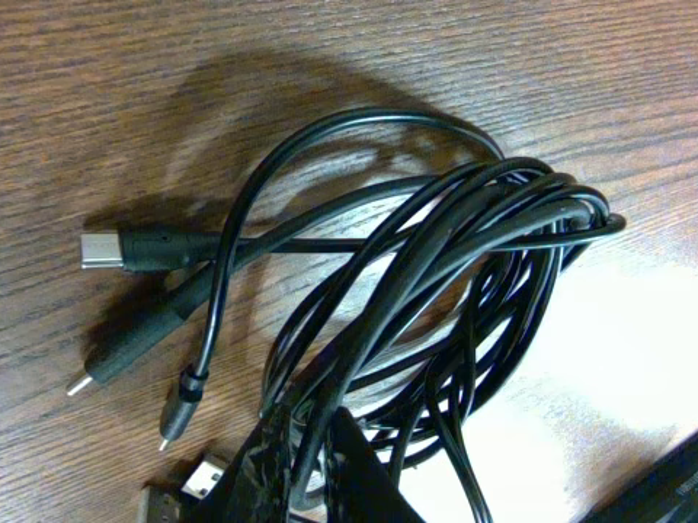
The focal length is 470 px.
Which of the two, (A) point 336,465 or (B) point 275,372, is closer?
(A) point 336,465

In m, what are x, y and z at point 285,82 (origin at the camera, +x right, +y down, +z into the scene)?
(-0.014, -0.039, 0.101)

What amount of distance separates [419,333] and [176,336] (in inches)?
3.14

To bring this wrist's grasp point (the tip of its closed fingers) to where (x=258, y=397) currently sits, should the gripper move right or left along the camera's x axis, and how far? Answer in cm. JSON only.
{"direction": "left", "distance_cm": 2.0}

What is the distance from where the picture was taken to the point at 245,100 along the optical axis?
9.9 cm

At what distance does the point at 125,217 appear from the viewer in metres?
0.095

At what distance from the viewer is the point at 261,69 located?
9.7cm

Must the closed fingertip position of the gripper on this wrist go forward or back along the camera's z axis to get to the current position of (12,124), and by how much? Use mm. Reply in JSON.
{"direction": "back", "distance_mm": 17}

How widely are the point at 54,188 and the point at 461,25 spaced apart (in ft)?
0.331

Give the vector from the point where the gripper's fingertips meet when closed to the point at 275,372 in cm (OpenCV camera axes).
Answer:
(-1.3, -0.4, 3.1)

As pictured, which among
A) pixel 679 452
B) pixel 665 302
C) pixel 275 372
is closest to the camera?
pixel 275 372

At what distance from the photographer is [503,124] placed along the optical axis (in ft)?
0.467

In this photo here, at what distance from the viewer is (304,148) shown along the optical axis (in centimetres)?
10.8

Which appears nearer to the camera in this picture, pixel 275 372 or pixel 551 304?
pixel 275 372

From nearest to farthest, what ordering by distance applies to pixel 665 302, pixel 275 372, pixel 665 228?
pixel 275 372
pixel 665 228
pixel 665 302

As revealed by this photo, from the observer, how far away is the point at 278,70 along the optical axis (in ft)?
0.326

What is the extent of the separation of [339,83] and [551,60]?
7.2cm

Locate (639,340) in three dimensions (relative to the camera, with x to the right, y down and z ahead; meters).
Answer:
(0.166, 0.046, 0.280)

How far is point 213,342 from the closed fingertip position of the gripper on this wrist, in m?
0.032

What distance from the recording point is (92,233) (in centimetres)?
9.3

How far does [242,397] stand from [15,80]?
96 millimetres

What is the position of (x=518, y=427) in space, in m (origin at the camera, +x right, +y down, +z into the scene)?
(0.086, 0.085, 0.246)

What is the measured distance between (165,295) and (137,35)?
0.054 meters

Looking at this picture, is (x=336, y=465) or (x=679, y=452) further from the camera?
(x=679, y=452)

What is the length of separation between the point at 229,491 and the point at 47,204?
6.5cm

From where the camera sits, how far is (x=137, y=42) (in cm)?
8.3

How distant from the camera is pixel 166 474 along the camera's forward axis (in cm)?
13.3
